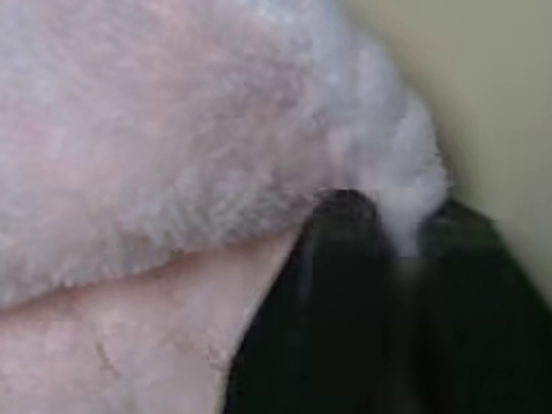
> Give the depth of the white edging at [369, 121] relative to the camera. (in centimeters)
10.9 cm or so.
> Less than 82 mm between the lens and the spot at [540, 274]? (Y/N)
N
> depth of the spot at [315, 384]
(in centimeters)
Around 8.2 cm.
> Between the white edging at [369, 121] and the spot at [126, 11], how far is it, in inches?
About 1.5 in, straight-line.
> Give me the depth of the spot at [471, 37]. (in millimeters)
I'd say 127 mm.
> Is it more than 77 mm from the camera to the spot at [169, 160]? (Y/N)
Y
